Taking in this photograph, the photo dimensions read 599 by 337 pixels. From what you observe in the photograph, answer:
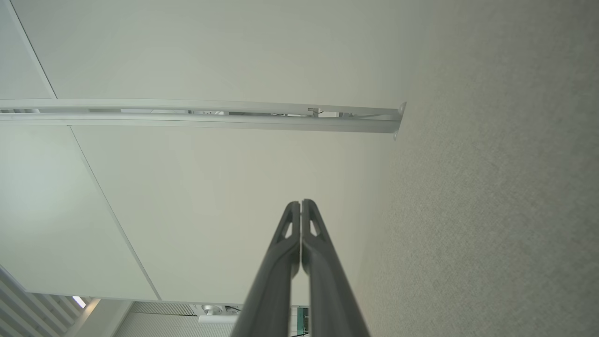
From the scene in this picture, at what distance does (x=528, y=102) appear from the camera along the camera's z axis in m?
0.145

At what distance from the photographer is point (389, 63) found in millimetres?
596

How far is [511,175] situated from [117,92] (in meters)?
0.821

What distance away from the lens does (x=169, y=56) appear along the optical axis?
579 millimetres

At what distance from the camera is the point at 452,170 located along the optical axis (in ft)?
0.727

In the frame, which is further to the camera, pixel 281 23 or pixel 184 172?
pixel 184 172

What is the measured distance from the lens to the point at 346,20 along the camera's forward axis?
0.543 metres

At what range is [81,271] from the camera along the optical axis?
3.319ft

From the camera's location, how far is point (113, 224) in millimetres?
862

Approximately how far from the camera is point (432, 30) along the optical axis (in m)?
0.296

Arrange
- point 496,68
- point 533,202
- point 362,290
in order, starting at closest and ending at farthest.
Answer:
point 533,202 < point 496,68 < point 362,290

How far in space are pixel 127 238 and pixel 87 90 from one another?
594 millimetres

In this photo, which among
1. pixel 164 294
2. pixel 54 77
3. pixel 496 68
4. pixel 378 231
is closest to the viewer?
pixel 496 68

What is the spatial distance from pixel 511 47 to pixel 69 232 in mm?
1332

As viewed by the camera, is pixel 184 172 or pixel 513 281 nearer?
pixel 513 281

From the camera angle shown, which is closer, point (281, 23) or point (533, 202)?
point (533, 202)

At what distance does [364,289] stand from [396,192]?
0.254 meters

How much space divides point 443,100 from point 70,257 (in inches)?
56.19

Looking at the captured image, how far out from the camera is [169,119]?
0.643 metres

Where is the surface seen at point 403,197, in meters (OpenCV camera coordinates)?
(0.149, 0.041, 0.330)

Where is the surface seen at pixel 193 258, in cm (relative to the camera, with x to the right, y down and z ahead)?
(-44.8, 38.4, 98.2)

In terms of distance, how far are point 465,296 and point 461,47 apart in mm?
231

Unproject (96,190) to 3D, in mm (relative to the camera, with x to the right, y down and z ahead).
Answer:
(-698, 76, 780)
